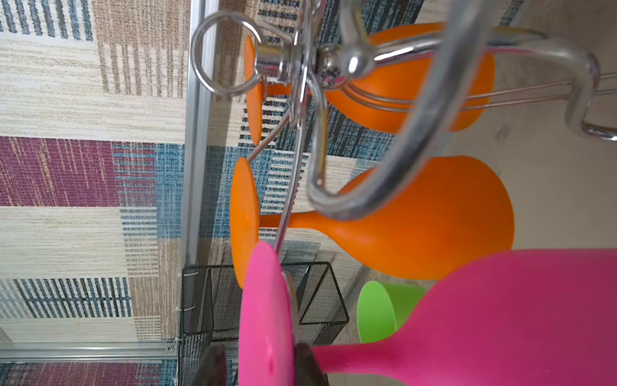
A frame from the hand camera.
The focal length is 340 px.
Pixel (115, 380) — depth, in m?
approx. 0.827 metres

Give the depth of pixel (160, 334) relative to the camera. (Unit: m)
approx. 0.861 metres

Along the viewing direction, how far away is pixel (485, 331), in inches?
approx. 5.0 inches

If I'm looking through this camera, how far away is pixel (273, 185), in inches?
approx. 23.8 inches

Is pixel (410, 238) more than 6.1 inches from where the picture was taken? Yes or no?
yes

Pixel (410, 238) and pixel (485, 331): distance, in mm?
approx. 99 millimetres

